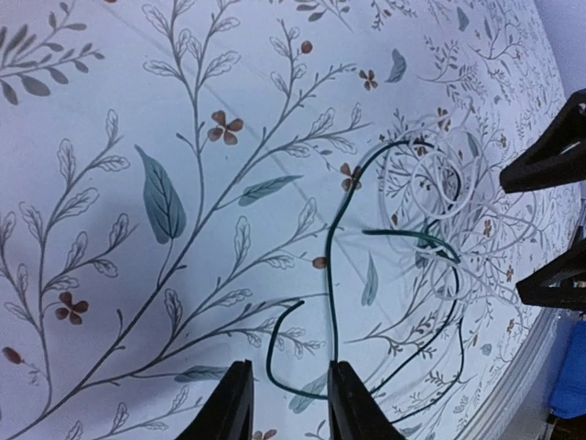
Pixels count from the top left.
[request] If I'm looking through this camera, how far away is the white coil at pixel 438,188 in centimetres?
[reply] 18 cm
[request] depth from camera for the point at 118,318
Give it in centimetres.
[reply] 10 cm
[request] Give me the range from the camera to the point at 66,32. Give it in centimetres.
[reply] 8 cm
